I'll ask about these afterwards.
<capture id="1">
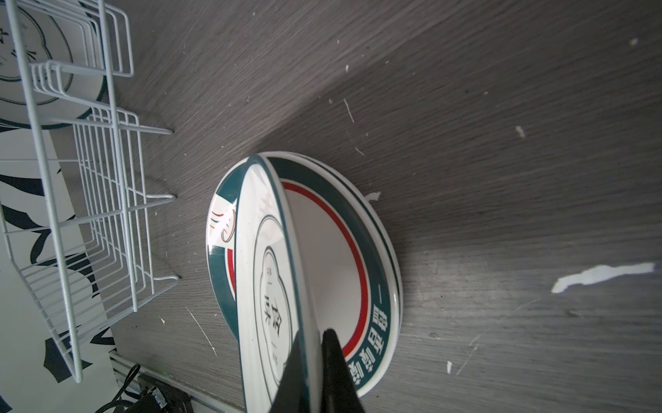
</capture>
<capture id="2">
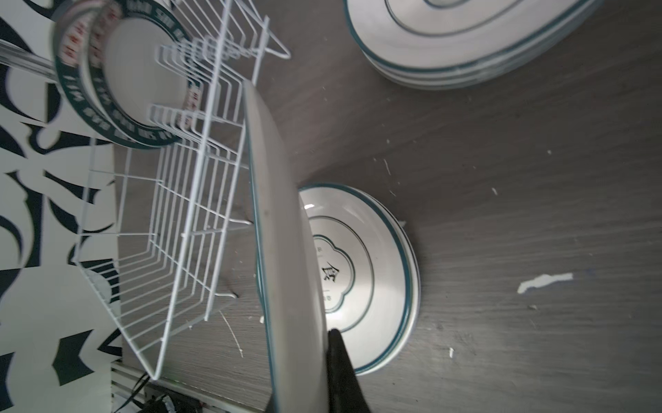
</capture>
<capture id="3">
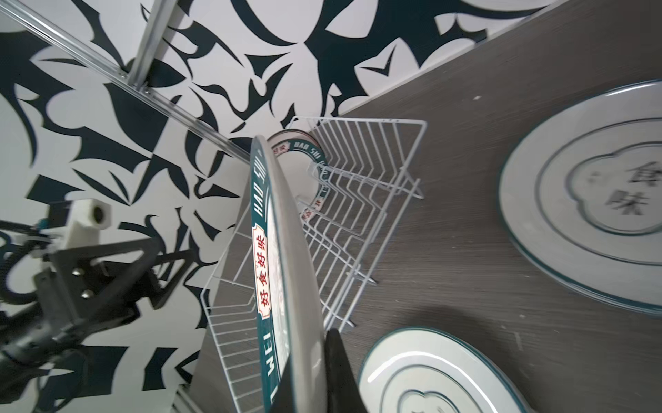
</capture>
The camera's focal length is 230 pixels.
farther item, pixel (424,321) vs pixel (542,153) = Pixel (424,321).
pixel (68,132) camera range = 58.1 cm.
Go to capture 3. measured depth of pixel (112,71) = 63.9 cm.
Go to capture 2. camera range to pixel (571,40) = 17.0 cm.
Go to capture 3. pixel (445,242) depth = 33.0 cm.
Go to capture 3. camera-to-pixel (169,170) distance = 72.8 cm.
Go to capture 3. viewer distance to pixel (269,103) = 69.5 cm.
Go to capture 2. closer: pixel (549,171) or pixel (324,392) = Pixel (324,392).
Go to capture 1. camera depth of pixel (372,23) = 13.7 cm.
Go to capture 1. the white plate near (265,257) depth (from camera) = 15.4 cm.
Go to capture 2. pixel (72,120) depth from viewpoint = 62.0 cm.
